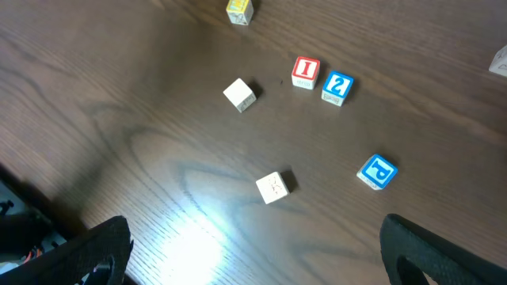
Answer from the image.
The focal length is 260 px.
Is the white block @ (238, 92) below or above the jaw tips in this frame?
above

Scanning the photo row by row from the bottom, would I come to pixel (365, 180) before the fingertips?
no

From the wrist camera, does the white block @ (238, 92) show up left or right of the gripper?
left

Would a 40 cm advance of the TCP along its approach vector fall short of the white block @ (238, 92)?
no

